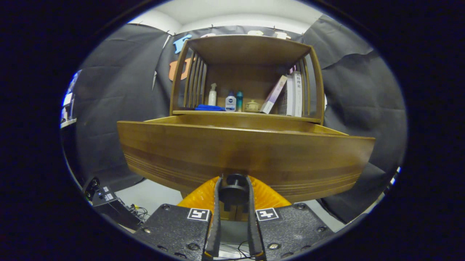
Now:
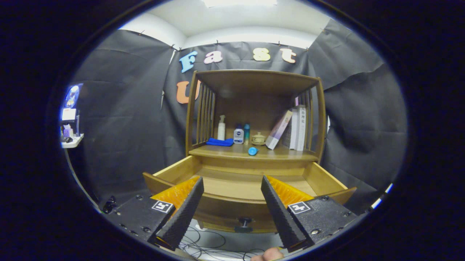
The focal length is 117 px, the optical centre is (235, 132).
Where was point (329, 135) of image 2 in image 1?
[327, 113]
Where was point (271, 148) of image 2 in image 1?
[266, 112]
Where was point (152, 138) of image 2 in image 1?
[142, 118]
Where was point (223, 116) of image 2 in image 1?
[214, 85]
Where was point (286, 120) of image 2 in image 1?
[281, 84]
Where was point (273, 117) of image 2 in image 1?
[267, 87]
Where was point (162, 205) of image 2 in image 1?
on the gripper
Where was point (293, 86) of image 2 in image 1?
[287, 53]
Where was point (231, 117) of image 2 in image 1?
[223, 86]
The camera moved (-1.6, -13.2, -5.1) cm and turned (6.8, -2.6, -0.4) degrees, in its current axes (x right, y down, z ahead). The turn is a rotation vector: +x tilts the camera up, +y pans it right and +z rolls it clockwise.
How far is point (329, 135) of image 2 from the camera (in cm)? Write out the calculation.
Match in image 1: (327, 113)
Lens distortion: too large to triangulate
Depth ≈ 84.9 cm
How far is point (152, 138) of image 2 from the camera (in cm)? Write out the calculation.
Match in image 1: (142, 118)
Lens distortion: too large to triangulate
Depth ≈ 96.9 cm
